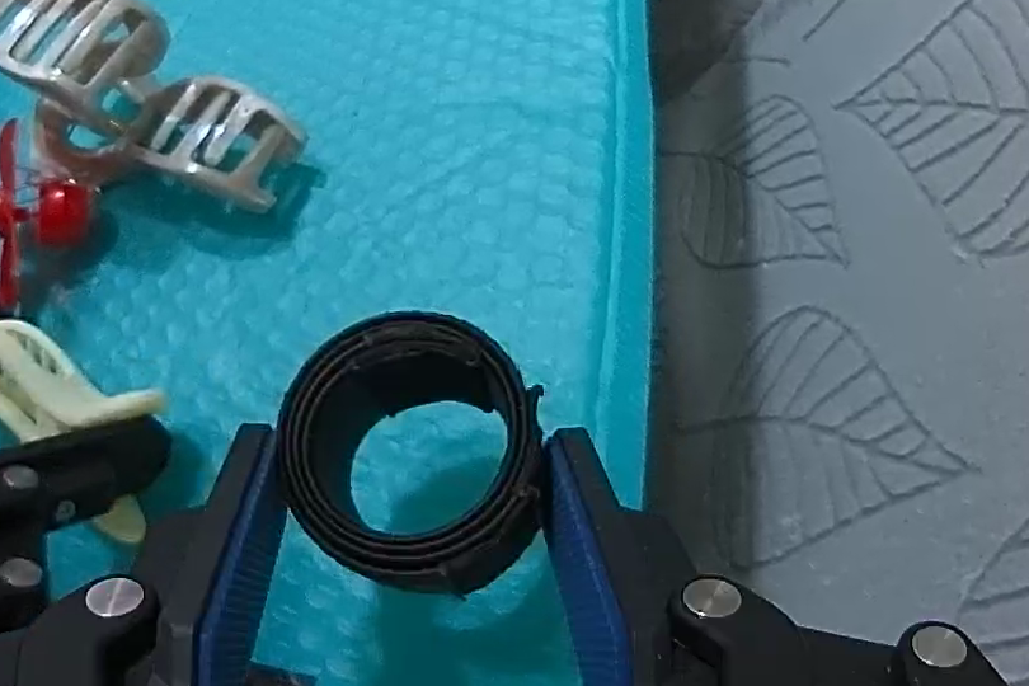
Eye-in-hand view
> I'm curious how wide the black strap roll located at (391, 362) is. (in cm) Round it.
Approximately 4 centimetres.
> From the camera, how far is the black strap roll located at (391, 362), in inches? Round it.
Approximately 5 inches.
